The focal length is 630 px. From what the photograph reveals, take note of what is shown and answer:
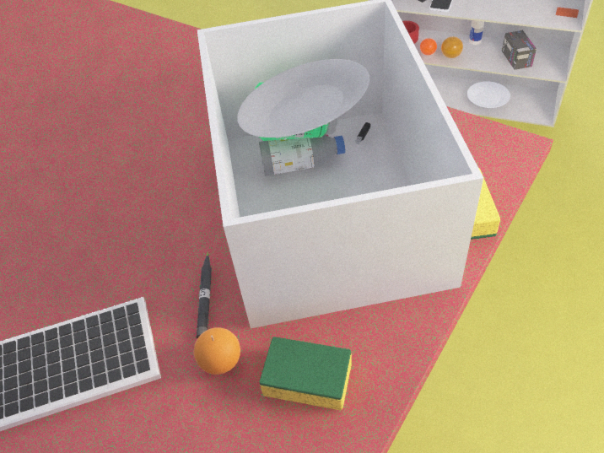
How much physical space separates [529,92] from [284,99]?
1.911m

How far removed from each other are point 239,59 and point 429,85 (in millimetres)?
325

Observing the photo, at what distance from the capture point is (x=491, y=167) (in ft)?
3.373

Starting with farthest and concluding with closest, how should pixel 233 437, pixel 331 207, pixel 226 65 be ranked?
pixel 226 65 → pixel 233 437 → pixel 331 207

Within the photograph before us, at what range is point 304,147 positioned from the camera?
1.011m

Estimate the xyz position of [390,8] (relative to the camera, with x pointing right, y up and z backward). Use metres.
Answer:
(0.135, 0.331, -0.953)

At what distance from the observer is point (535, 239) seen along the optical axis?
2079mm

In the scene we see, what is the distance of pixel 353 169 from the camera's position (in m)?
1.044

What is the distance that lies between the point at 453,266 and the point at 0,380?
2.030ft

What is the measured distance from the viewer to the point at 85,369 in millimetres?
825

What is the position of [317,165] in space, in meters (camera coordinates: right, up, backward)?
(0.026, 0.100, -1.035)

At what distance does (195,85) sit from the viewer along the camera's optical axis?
1228 millimetres

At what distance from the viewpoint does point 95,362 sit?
32.87 inches

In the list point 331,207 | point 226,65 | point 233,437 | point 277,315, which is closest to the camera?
point 331,207

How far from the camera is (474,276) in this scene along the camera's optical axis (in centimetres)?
89.4

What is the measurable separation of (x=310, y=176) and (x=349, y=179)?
6.6cm

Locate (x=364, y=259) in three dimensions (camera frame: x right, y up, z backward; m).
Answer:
(0.079, -0.042, -0.793)

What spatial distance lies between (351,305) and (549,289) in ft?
4.243

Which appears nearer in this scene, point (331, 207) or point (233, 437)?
point (331, 207)

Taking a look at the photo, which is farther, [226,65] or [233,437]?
[226,65]

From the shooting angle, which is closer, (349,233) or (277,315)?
(349,233)

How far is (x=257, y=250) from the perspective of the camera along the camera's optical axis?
29.15 inches

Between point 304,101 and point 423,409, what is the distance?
1.128 meters
